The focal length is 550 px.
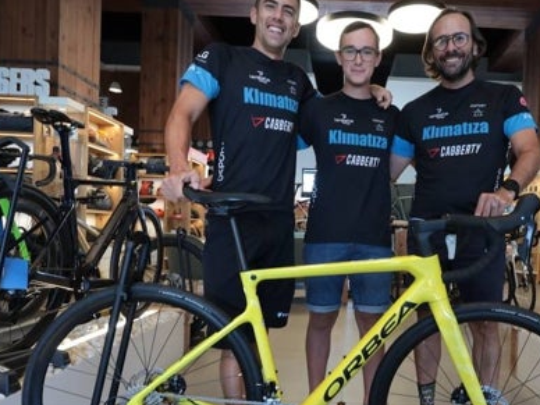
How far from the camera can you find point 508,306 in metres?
1.56

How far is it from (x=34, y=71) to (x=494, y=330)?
4479 mm

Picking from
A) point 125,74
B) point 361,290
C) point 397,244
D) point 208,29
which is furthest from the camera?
point 125,74

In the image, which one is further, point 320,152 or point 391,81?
point 391,81

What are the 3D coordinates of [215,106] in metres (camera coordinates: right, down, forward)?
(-0.19, -0.34, 2.06)

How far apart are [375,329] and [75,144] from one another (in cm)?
414

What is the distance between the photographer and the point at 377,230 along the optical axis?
2.09 meters

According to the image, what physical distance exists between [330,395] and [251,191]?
2.44 ft

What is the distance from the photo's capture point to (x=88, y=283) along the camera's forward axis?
7.86 ft

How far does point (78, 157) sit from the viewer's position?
510cm

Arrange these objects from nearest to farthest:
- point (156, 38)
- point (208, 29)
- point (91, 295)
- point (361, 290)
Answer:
point (91, 295)
point (361, 290)
point (156, 38)
point (208, 29)

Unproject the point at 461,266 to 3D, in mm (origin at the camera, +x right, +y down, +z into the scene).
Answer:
(726, 243, 2027)

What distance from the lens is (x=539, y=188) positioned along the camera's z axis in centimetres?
861

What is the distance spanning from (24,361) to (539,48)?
28.0 ft

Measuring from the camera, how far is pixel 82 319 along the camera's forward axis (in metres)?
1.66

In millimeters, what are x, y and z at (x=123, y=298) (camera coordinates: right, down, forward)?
(-412, 277, 1609)

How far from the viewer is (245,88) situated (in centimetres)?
200

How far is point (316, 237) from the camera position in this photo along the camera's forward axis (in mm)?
2109

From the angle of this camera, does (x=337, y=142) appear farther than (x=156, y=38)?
No

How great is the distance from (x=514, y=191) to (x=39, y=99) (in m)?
4.26

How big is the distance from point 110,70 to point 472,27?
11.9 meters

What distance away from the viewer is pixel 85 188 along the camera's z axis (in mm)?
4901
